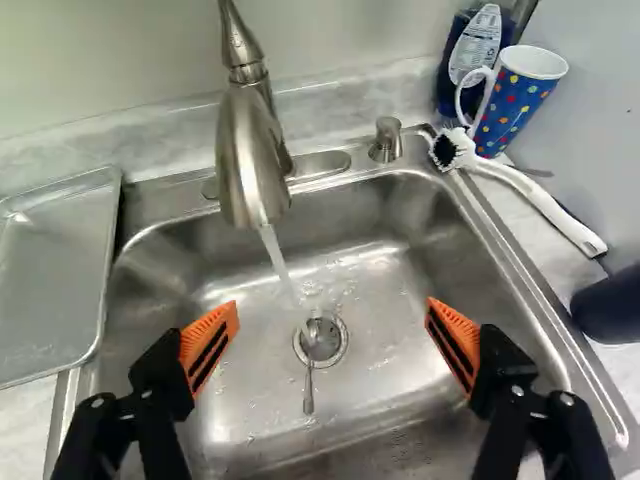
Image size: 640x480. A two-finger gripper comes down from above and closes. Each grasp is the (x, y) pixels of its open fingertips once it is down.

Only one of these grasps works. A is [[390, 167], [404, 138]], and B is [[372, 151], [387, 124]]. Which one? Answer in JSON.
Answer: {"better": "B", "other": "slips"}

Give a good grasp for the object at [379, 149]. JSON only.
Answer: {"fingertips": [[366, 139], [407, 141]]}

